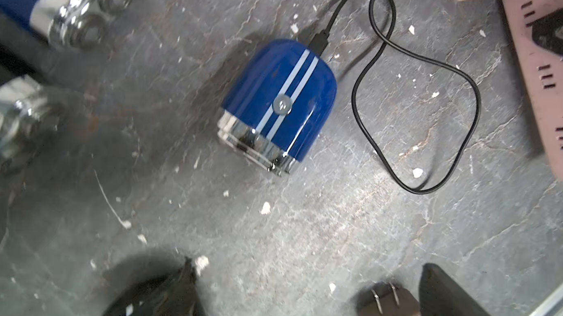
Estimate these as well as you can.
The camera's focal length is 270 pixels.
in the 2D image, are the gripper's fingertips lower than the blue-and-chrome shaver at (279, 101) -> yes
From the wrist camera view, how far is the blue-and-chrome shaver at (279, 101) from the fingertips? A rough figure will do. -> about 3 in
